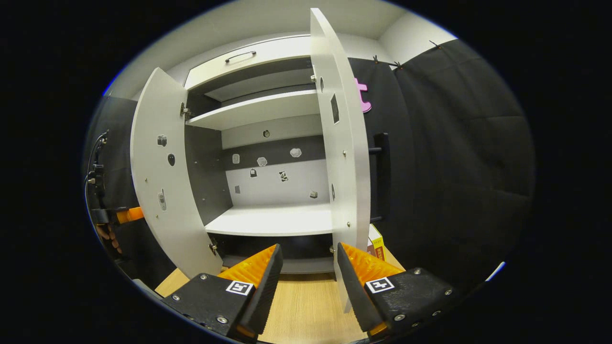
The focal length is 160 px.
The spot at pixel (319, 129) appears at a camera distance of 61.9cm.
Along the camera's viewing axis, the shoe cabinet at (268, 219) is 53.3cm out.
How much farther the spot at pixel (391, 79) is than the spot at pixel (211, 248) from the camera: 32.5cm.
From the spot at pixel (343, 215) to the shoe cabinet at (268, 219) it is 39.0cm.
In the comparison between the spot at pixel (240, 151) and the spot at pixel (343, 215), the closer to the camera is the spot at pixel (343, 215).
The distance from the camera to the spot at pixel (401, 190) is 80.3cm.
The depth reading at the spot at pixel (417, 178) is 75.8cm.
